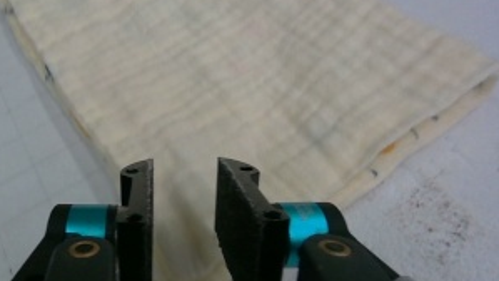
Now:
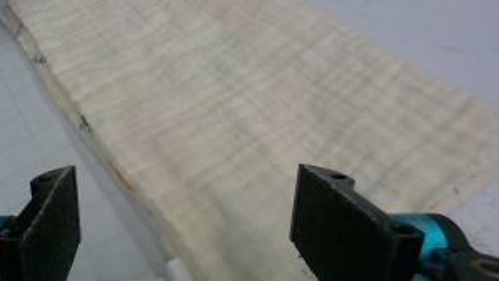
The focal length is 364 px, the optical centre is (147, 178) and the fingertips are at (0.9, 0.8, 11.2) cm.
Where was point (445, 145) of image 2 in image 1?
[406, 87]
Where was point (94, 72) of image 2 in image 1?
[61, 21]
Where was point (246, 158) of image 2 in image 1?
[204, 103]
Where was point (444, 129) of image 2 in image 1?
[408, 71]
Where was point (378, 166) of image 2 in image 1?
[335, 110]
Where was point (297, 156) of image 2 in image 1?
[258, 102]
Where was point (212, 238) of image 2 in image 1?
[161, 181]
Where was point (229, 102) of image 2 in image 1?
[194, 49]
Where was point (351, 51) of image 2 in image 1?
out of view
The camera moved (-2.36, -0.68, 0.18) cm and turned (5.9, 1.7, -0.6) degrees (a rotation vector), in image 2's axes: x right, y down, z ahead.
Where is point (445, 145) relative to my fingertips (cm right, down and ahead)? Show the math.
Same point in image 1: (406, 87)
Lens distortion: small
With the camera's turn undone = (406, 87) rotated by (-5.9, -1.7, 0.6) degrees = (386, 130)
Parallax in x = 386 - 445 = -59 px
Pixels from centre = 386 - 147 = 239 px
Depth = (focal length * move right - pixels from centre * move ahead) / parallax = (364 * (-2.36) - 239 * 0.18) / (-59) = (-859.04 - 43.02) / (-59) = -902.06 / (-59) = 15.3 cm
Right of the camera: about 12.7 cm
Down from the camera: about -1.4 cm
Offset = (right, down, depth) - fingertips = (12.7, -1.4, 15.3) - (0.9, 0.8, 11.2) = (11.8, -2.2, 4.1) cm
Between the fingers? no
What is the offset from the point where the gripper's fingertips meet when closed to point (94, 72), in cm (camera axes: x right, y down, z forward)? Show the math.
Same point in image 1: (61, 21)
Lens distortion: small
With the camera's turn undone = (61, 21) rotated by (-5.9, -1.7, 0.6) degrees = (54, 62)
Parallax in x = 54 - 94 = -40 px
Pixels from centre = 54 - 147 = -93 px
Depth = (focal length * move right - pixels from centre * move ahead) / parallax = (364 * (-2.36) - (-93) * 0.18) / (-40) = (-859.04 - (-16.74)) / (-40) = -842.3 / (-40) = 21.1 cm
Right of the camera = (x - centre x) * depth / focal length = (94 - 147) * 21.1 / 364 = -3.1 cm
Down from the camera = (y - centre y) * depth / focal length = (72 - 178) * 21.1 / 364 = -6.1 cm
Offset = (right, down, depth) - fingertips = (-3.1, -6.1, 21.1) - (0.9, 0.8, 11.2) = (-4.0, -6.9, 9.9) cm
Between the fingers? no
